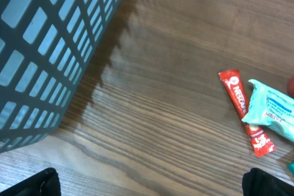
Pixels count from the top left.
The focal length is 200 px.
Euclidean distance to the grey plastic lattice basket at (15, 66) from fingertips = 13.9 centimetres
